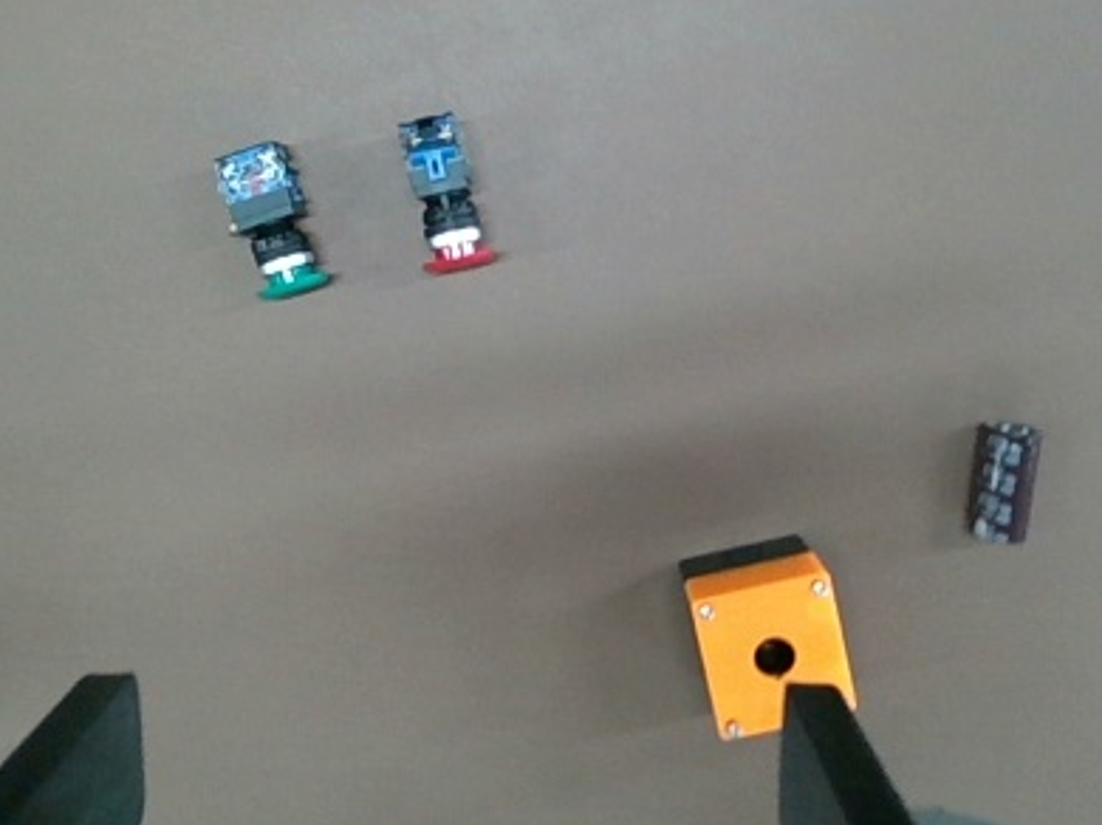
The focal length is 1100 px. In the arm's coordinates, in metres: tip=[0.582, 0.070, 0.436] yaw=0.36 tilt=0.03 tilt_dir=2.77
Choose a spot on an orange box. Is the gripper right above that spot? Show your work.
Orange box: at (758, 597)
Going straight down, the gripper lands at: (537, 345)
Error right in the picture ~ 0.112 m
Error up in the picture ~ -0.125 m
Picture right, in the arm's axes = (cos(yaw), sin(yaw)) = (cos(0.36), sin(0.36)) = (0.936, 0.352)
Picture up, in the arm's axes = (-sin(yaw), cos(yaw)) = (-0.352, 0.936)
Move = error right * picture right + error up * picture up = 0.112 * (0.936, 0.352) + (-0.125) * (-0.352, 0.936) = (0.149, -0.078) m
New position = tip + move = (0.582, 0.070) + (0.149, -0.078) = (0.731, -0.008) m
Distance to move = sqrt(0.149**2 + (-0.078)**2) = 0.168 m
Lined up (within 0.02 m)? 0.168 >= 0.02, so no
